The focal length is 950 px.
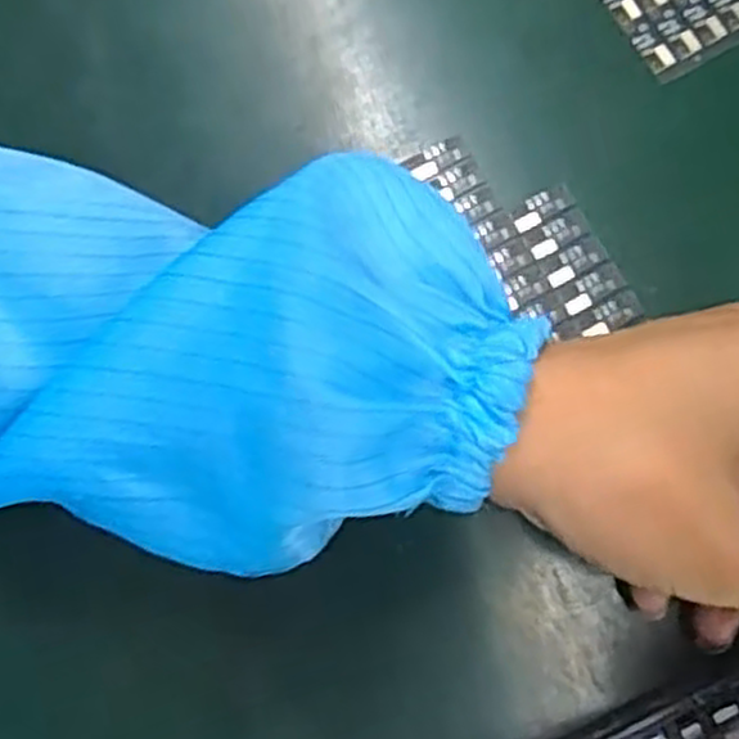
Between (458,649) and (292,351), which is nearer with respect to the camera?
(292,351)

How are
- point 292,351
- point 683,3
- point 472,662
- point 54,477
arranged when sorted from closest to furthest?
point 292,351 → point 54,477 → point 472,662 → point 683,3

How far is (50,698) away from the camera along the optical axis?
28.3 centimetres

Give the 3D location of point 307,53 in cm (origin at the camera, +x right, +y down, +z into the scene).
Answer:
(-2.0, -10.3, 30.8)

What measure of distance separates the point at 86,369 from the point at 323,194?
63mm

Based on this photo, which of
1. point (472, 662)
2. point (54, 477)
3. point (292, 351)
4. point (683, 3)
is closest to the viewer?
point (292, 351)

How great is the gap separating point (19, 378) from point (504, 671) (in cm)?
14.8

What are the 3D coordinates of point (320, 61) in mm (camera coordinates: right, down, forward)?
(-16, -101, 307)

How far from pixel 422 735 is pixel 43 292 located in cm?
15.3

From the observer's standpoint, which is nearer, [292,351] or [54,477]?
[292,351]

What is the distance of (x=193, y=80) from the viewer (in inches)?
12.24

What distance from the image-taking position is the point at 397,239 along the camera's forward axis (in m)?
0.223

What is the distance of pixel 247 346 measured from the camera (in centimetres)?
20.0

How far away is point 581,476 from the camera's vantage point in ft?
0.679

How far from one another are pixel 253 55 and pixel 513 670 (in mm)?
206

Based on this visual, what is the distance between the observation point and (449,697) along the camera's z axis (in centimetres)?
26.9

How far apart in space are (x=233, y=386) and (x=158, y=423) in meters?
0.019

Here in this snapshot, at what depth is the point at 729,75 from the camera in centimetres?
29.4

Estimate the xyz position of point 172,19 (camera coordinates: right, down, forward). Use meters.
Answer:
(-0.064, -0.114, 0.313)

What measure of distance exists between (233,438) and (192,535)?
0.031 metres

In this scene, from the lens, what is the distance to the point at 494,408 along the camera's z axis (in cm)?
20.3

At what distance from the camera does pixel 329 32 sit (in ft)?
1.010
